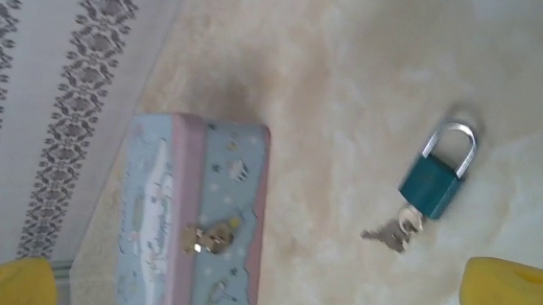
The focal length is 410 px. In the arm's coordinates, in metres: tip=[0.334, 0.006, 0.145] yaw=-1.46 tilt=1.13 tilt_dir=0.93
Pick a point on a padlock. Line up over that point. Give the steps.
Padlock: at (430, 184)
Going straight down, the gripper lands at: (535, 248)
Offset right in the image ≈ -0.036 m
Offset up in the image ≈ 0.028 m
Image right, in the arm's axes = (cos(yaw), sin(yaw)) = (cos(-1.46), sin(-1.46)) = (0.111, -0.994)
Image up, in the arm's axes = (-sin(yaw), cos(yaw)) = (0.994, 0.111)
Move = offset right × image right + offset up × image up = -0.036 × (0.111, -0.994) + 0.028 × (0.994, 0.111) = (0.024, 0.039) m
Target = tip + move = (0.334, 0.006) + (0.024, 0.039) = (0.358, 0.045) m
Distance to move = √(0.024² + 0.039²) = 0.046 m
Lined up already (within 0.02 m)? 0.046 ≥ 0.02, so no
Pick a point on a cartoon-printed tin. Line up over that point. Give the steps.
Cartoon-printed tin: at (196, 171)
Going straight down, the gripper lands at: (535, 248)
Offset right in the image ≈ -0.181 m
Offset up in the image ≈ 0.044 m
Image right, in the arm's axes = (cos(yaw), sin(yaw)) = (cos(-1.46), sin(-1.46)) = (0.111, -0.994)
Image up, in the arm's axes = (-sin(yaw), cos(yaw)) = (0.994, 0.111)
Move = offset right × image right + offset up × image up = -0.181 × (0.111, -0.994) + 0.044 × (0.994, 0.111) = (0.024, 0.185) m
Target = tip + move = (0.334, 0.006) + (0.024, 0.185) = (0.358, 0.191) m
Distance to move = √(0.024² + 0.185²) = 0.187 m
Lined up already (within 0.02 m)? 0.187 ≥ 0.02, so no
